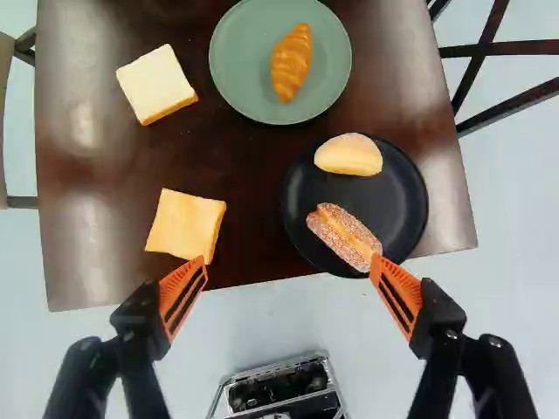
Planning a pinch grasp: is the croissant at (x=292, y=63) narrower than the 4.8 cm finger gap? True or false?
False.
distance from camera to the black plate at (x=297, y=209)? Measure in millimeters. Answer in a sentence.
From the lens, the black plate at (x=297, y=209) is about 374 mm away.
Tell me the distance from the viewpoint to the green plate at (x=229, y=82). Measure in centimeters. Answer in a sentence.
From the lens, the green plate at (x=229, y=82) is about 37.8 cm away.
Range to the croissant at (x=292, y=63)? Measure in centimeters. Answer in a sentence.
The camera sees the croissant at (x=292, y=63) at a depth of 34.4 cm.
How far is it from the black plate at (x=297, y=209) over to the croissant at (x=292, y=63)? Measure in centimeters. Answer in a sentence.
The black plate at (x=297, y=209) and the croissant at (x=292, y=63) are 24.5 cm apart.
